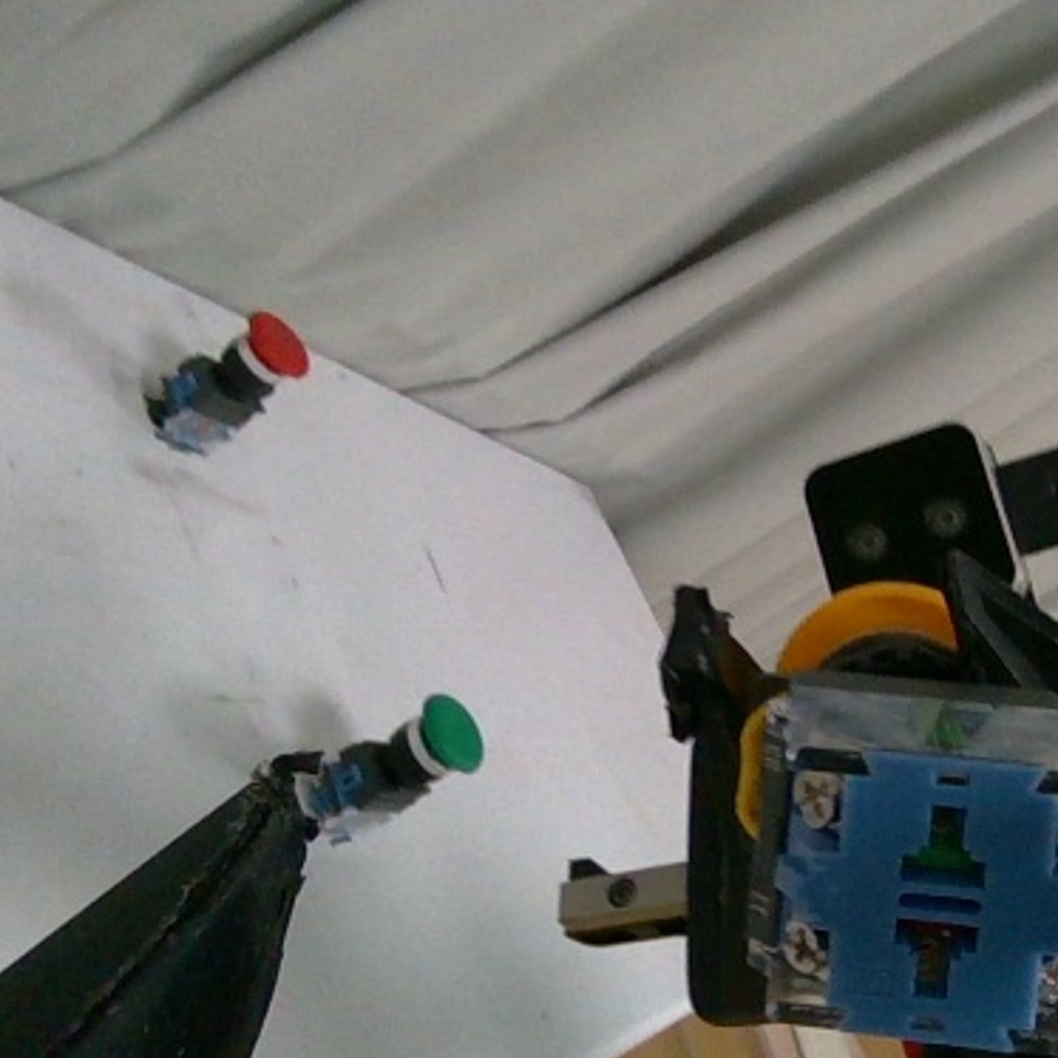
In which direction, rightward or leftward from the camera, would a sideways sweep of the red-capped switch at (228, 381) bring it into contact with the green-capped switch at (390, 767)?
Rightward
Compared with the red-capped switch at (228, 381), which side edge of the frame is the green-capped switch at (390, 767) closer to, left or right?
Right
